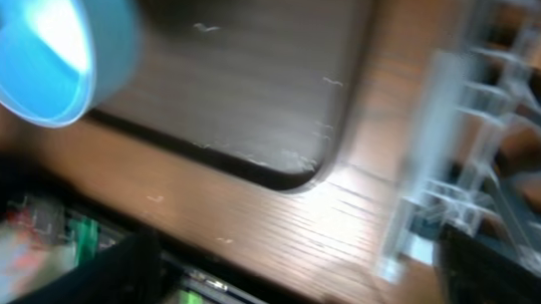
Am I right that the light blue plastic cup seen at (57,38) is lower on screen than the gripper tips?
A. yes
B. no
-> B
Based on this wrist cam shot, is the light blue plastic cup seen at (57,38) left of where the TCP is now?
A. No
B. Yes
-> B
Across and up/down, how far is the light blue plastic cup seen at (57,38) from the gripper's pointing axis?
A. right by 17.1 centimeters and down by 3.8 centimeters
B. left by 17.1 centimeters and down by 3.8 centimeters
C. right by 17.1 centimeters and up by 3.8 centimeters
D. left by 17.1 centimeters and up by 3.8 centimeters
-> D
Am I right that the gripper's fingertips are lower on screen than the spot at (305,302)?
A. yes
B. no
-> B
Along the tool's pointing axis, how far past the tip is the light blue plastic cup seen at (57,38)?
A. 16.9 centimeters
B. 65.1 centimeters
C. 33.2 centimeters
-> A
